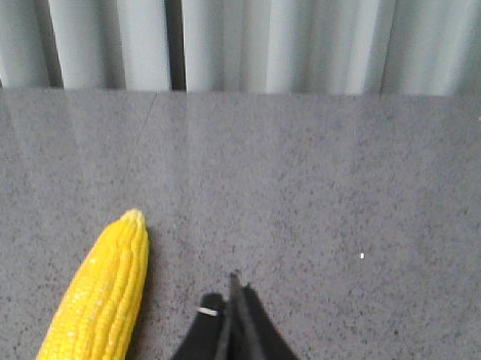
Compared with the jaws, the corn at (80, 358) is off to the left.
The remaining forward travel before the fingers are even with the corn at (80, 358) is 14 centimetres.
